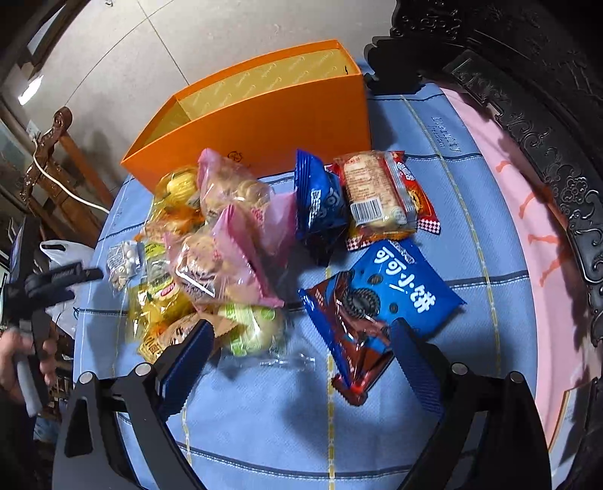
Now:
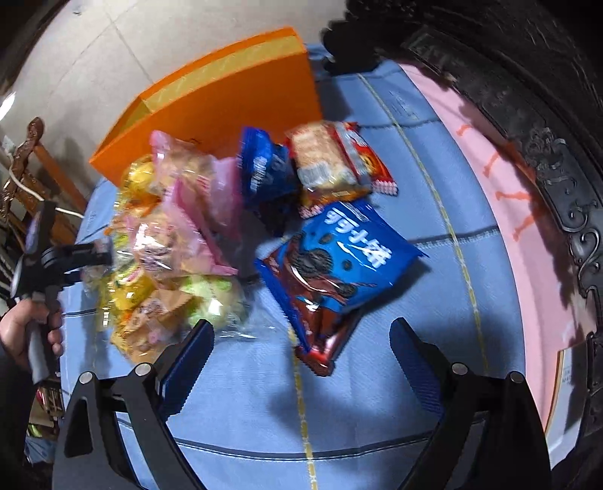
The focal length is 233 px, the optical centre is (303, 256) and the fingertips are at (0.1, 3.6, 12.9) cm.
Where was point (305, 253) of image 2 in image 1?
[354, 292]
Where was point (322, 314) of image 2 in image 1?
[365, 353]
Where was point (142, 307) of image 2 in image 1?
[178, 327]
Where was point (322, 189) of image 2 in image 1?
[374, 226]
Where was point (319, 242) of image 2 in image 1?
[367, 281]
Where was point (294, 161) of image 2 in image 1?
[346, 192]
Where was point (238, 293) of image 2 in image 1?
[281, 322]
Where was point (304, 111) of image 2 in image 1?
[354, 136]
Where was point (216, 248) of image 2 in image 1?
[264, 279]
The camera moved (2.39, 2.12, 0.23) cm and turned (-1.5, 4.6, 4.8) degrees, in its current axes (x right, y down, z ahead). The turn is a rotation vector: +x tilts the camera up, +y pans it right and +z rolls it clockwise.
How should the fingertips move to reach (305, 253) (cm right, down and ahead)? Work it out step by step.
Same point in image 1: (354, 292)
Lens distortion: small
With the camera's turn undone = (354, 292) rotated by (1.5, -4.6, -4.8) degrees = (337, 282)
Parallax in x = 337 - 305 = 32 px
Pixels from centre = 337 - 303 = 34 px
Depth = (focal length * move right - pixels from centre * move ahead) / parallax = (233 * 2.39 - 34 * 0.23) / 32 = (556.87 - 7.82) / 32 = 549.05 / 32 = 17.2 cm
Right of the camera = (x - centre x) * depth / focal length = (305 - 303) * 17.2 / 233 = 0.1 cm
Down from the camera = (y - centre y) * depth / focal length = (253 - 256) * 17.2 / 233 = -0.2 cm
Offset = (right, down, depth) - fingertips = (0.1, -0.2, 17.2) - (0.1, 3.6, 12.9) = (0.0, -3.8, 4.3) cm
Between the fingers? no
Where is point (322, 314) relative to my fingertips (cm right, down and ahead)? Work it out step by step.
Same point in image 1: (365, 353)
Lens distortion: too large to triangulate
Depth: about 14.7 cm
Right of the camera = (x - centre x) * depth / focal length = (322 - 303) * 14.7 / 233 = 1.2 cm
Down from the camera = (y - centre y) * depth / focal length = (314 - 256) * 14.7 / 233 = 3.7 cm
Offset = (right, down, depth) - fingertips = (1.2, 3.7, 14.7) - (0.1, 3.6, 12.9) = (1.1, 0.1, 1.8) cm
Between the fingers? no
